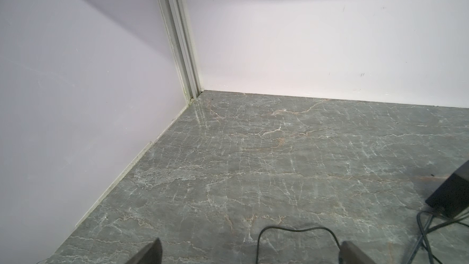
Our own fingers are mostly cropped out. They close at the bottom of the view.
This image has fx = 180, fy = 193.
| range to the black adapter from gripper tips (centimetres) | 23.8 |
